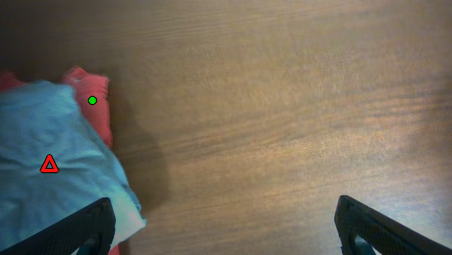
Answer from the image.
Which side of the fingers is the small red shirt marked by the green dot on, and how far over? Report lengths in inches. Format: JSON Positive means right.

{"right_in": -6.3}

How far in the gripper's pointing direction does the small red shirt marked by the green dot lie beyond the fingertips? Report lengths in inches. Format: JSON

{"value_in": 7.5}

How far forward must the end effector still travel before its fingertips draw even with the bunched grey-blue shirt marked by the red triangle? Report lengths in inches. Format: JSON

{"value_in": 4.7}

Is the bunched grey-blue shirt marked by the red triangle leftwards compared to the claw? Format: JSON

{"value": true}

